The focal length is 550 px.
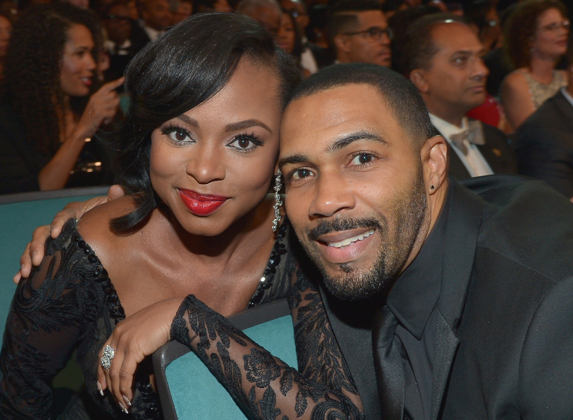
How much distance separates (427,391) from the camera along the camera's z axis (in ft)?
4.99

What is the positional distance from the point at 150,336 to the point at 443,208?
919 mm

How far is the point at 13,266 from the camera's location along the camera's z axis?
81.0 inches

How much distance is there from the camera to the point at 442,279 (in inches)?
58.4

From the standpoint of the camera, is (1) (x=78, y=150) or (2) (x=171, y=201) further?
(1) (x=78, y=150)

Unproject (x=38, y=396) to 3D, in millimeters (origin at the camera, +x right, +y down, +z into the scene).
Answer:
(-850, 640, 1890)

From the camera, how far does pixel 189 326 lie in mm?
1538

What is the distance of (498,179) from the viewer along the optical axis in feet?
6.19

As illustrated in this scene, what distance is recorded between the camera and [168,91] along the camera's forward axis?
1663 mm

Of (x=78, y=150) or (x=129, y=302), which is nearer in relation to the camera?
(x=129, y=302)

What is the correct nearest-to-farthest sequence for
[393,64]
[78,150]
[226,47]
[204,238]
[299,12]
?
[226,47] < [204,238] < [78,150] < [393,64] < [299,12]

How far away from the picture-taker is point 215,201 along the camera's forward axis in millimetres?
1707

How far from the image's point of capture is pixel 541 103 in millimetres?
4613

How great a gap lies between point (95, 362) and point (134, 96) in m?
0.91

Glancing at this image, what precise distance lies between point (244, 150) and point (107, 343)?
717mm

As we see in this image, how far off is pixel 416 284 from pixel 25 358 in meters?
1.28

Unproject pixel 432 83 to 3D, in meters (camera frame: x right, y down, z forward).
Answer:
(0.95, -0.82, 3.58)

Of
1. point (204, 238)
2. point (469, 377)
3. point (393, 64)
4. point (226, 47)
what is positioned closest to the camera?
point (469, 377)

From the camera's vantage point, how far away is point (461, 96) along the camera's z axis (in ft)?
11.4

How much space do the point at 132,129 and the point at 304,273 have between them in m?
0.77

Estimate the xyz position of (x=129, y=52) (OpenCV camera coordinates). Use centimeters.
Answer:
(-152, -153, 534)

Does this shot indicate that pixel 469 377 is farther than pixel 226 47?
No

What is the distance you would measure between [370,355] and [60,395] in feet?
4.49
